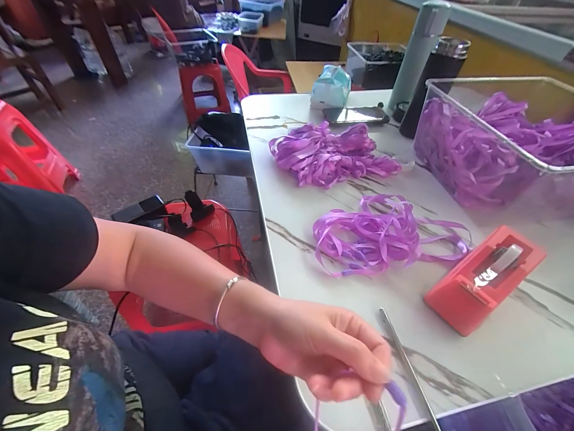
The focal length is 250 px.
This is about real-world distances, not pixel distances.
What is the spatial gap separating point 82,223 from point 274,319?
0.686 feet

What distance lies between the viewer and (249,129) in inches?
24.15

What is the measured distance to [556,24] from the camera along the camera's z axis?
1140 mm

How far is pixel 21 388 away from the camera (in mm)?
156

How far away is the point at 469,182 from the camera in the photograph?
1.443 ft

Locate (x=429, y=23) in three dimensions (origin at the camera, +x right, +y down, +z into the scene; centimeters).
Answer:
(32.2, -43.6, 55.9)

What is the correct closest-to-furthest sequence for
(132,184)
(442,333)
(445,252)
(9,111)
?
1. (442,333)
2. (445,252)
3. (9,111)
4. (132,184)

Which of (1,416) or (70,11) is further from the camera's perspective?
(70,11)

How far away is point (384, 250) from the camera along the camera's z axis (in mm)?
370

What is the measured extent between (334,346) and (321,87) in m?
0.656

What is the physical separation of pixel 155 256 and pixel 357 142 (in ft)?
1.440

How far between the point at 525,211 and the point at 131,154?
1.937m

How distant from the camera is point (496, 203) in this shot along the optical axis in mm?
438

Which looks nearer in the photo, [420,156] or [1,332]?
[1,332]

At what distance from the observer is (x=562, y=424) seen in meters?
0.459

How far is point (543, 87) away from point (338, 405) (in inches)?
29.95

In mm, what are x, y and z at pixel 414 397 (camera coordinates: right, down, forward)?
(137, 196, 265)

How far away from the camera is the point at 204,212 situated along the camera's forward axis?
72.7cm

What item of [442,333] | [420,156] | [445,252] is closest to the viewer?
[442,333]

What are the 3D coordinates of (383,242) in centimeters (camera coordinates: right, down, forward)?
(14.6, 4.1, 37.2)

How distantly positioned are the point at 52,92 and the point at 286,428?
2609 mm

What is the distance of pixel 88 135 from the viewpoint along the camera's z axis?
1695mm
